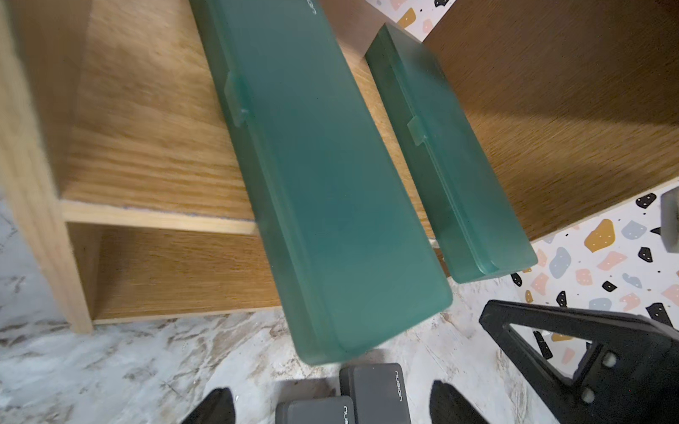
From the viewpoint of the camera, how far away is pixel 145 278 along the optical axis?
8.29 inches

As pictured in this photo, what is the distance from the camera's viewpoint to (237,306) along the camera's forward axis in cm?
24.0

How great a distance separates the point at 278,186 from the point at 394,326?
2.42 inches

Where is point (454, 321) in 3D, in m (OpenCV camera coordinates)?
(0.178, 0.161, 0.437)

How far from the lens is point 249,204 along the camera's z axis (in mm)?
116

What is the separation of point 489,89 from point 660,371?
245 mm

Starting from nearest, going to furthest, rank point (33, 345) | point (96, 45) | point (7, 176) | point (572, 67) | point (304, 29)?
point (7, 176), point (96, 45), point (304, 29), point (33, 345), point (572, 67)

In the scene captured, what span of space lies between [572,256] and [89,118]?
77.1 cm

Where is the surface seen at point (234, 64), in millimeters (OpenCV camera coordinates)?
(-41, -53, 114)

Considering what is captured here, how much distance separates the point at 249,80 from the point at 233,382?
0.733 ft

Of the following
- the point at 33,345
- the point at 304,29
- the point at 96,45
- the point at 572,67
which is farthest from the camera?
the point at 572,67

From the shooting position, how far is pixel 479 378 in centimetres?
40.7

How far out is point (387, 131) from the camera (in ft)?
0.693

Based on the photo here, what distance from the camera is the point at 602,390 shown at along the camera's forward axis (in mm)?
140

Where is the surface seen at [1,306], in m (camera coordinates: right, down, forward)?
(-0.221, 0.057, 0.176)

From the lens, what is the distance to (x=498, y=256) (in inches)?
6.59

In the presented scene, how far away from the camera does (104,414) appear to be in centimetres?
17.8

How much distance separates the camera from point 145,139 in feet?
0.340

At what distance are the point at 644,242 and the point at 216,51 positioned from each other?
2.406ft

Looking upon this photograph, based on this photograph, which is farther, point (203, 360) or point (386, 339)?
point (203, 360)

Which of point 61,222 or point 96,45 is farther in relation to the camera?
point 96,45

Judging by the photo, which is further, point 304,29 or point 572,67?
point 572,67
